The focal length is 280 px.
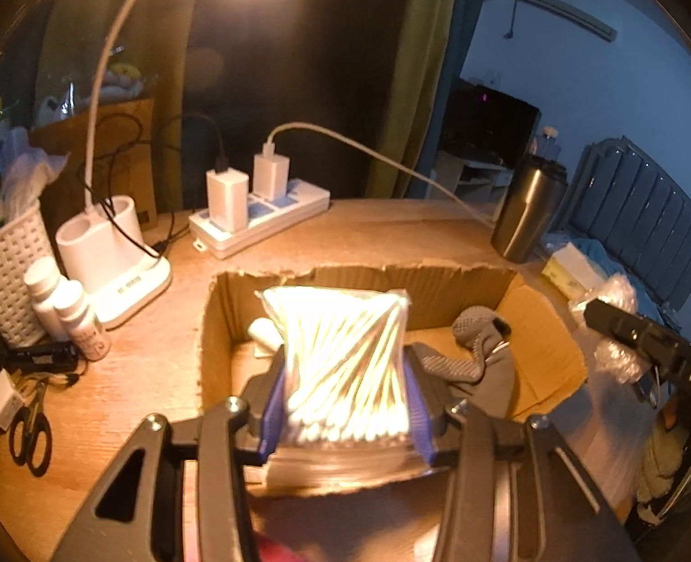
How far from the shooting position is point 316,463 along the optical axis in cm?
9.3

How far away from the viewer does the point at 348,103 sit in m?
0.700

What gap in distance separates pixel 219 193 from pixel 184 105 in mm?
318

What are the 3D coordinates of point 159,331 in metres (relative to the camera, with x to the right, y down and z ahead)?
(-0.155, 0.042, 0.192)

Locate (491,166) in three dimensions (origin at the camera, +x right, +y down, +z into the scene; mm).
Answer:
(735, -579, 1178)

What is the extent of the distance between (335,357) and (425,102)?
96.7cm

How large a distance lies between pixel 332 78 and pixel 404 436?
0.804 meters

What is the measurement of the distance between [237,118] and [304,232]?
1.303 ft

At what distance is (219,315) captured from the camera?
159mm

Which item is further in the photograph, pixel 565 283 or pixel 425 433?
pixel 565 283

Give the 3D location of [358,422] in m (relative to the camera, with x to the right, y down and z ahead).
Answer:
(0.005, 0.053, 0.095)

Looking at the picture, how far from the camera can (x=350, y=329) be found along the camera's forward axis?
0.114 meters

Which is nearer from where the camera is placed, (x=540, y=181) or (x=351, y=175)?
(x=540, y=181)

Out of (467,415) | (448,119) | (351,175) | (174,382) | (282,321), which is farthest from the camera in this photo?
(448,119)

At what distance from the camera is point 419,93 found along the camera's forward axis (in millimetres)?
718

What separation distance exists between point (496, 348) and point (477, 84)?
187.8cm

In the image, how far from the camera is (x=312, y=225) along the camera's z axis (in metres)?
0.358

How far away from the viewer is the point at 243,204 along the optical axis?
0.852 feet

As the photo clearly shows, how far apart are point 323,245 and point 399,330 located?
0.224m

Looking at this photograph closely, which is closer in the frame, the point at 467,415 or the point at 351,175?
the point at 467,415

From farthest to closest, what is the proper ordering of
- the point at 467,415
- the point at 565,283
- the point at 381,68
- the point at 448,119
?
the point at 448,119 → the point at 381,68 → the point at 565,283 → the point at 467,415

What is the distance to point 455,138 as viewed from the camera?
1.425 m

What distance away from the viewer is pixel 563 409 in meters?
0.193
